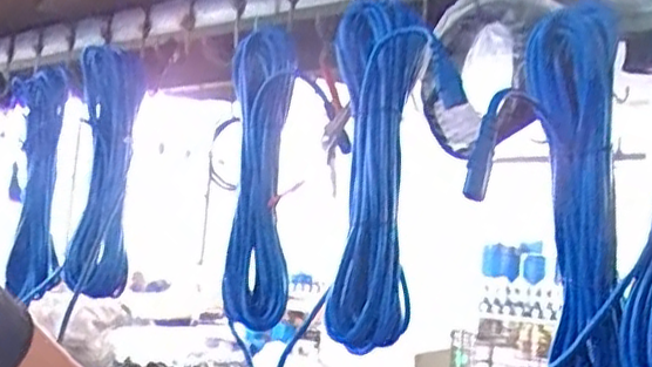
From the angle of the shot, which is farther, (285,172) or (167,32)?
(167,32)

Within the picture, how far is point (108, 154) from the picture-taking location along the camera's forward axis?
1.165m

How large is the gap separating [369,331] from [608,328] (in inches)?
8.93

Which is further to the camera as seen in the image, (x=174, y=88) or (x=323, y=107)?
(x=174, y=88)

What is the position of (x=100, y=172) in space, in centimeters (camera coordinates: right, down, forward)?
(-33.7, -1.6, 115.4)

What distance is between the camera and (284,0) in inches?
39.59

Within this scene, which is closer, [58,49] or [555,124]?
[555,124]

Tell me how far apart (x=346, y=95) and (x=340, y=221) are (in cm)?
18.0

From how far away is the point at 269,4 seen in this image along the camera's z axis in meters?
1.025

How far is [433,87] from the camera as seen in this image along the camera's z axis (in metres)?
0.770

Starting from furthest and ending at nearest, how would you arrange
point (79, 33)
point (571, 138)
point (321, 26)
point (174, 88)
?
point (79, 33)
point (174, 88)
point (321, 26)
point (571, 138)

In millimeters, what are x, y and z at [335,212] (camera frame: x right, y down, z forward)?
(12, 36, 959)

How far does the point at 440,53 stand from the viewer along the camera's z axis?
0.736 metres

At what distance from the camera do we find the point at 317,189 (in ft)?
3.193

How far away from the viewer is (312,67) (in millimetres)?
922

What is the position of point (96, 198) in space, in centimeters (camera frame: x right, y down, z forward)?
(-34.8, 2.3, 117.2)

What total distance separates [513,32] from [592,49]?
0.136m

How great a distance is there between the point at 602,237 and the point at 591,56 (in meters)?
0.186

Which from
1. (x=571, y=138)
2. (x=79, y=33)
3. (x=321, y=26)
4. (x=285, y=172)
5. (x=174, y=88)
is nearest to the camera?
(x=571, y=138)

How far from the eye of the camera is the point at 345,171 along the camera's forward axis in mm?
891

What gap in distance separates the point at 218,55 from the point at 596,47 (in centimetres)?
61.4

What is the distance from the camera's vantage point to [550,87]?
2.262ft

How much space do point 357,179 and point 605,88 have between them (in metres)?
0.277
